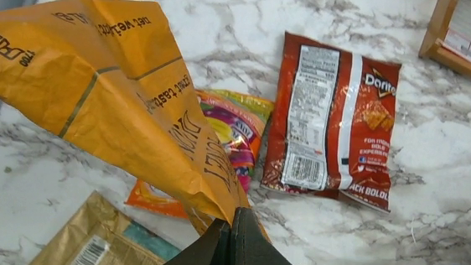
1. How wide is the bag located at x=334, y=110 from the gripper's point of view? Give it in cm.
I'd estimate 15.5 cm.
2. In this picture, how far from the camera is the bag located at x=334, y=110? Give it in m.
Its depth is about 0.424 m.
